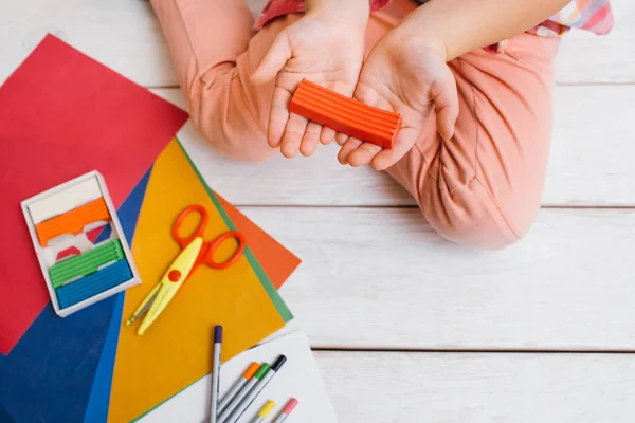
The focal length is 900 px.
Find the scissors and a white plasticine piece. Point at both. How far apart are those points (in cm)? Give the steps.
Scissors: pixel (185, 265), depth ≈ 86.5 cm
White plasticine piece: pixel (65, 200), depth ≈ 89.0 cm
Offset across the image ≈ 13.8 cm
Depth offset = 89.0 - 86.5 = 2.5 cm
Distance = √(offset across the image² + depth offset²) = √(13.8² + 2.5²) = 14.0 cm
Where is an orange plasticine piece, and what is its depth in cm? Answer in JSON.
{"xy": [345, 114], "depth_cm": 76.5}
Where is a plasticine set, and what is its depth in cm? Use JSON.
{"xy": [79, 243], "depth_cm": 89.0}
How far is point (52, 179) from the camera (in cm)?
92.3
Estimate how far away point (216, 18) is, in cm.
90.6
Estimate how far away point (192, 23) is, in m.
0.905
